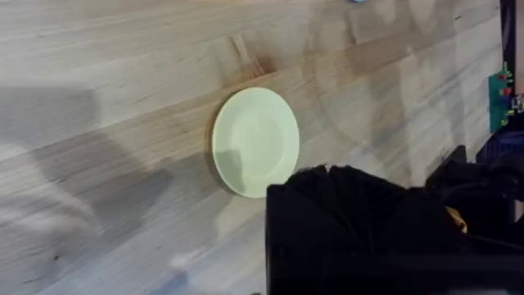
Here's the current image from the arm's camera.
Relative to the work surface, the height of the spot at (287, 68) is 0 in.
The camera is 10 in above the work surface.
